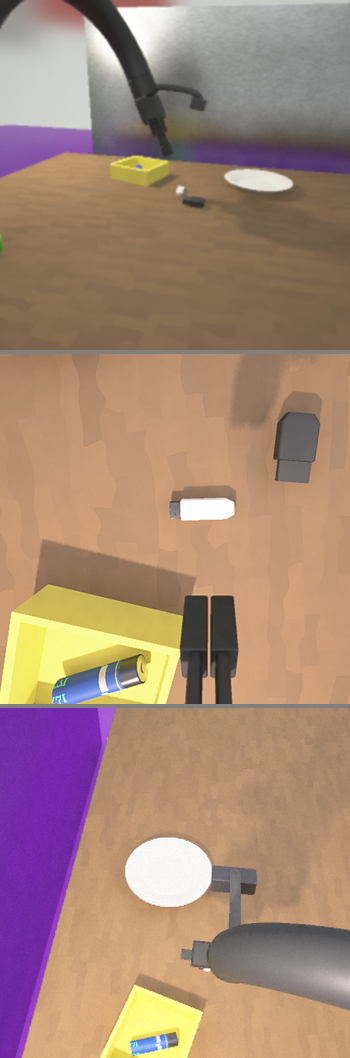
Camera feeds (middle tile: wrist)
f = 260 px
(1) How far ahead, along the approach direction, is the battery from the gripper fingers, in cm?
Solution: approx. 2.4cm
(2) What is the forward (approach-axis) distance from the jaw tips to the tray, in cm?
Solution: approx. 4.4cm
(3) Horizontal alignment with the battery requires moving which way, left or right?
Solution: left
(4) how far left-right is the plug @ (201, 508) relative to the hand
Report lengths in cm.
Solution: 0.6cm to the left
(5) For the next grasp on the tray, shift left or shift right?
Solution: left
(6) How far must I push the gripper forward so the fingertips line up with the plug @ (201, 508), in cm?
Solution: approx. 8.7cm
